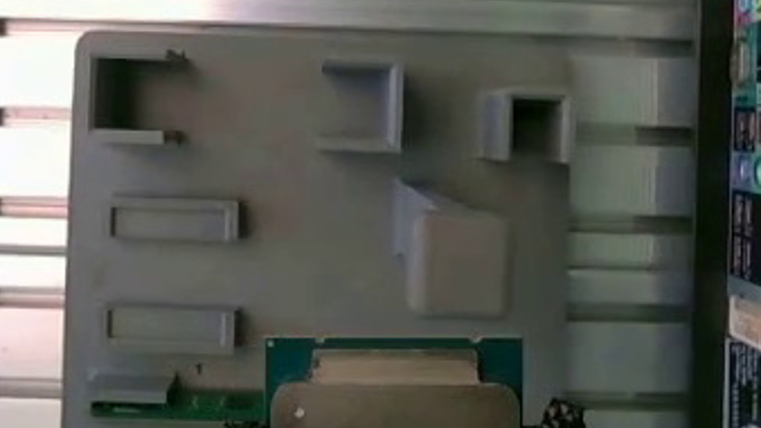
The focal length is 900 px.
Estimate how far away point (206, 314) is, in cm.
37.7
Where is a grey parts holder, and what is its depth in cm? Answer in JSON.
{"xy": [230, 239], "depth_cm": 37.7}
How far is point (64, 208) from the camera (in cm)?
39.2
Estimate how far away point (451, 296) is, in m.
0.250
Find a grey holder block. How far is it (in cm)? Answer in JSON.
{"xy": [449, 246], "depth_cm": 25.0}
